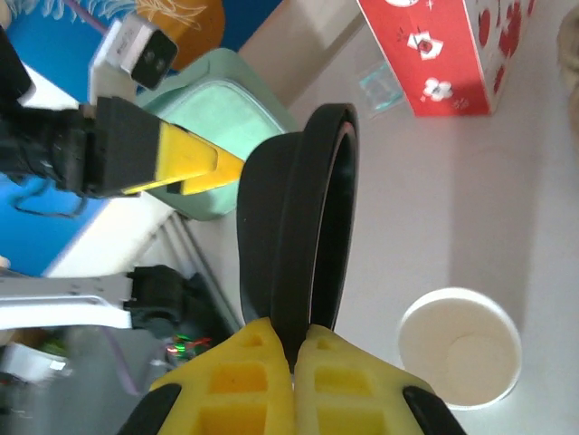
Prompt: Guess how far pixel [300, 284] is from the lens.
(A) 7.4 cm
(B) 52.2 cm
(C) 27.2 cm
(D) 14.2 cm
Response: (A)

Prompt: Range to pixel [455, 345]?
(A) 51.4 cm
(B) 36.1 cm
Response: (B)

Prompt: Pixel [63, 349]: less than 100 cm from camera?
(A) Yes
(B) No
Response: (A)

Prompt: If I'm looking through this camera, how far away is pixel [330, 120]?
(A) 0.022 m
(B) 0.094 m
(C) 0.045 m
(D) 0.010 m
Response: (B)

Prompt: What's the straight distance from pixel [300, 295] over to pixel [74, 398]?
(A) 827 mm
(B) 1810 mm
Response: (A)

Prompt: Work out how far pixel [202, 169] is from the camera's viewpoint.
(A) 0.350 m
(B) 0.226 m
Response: (B)

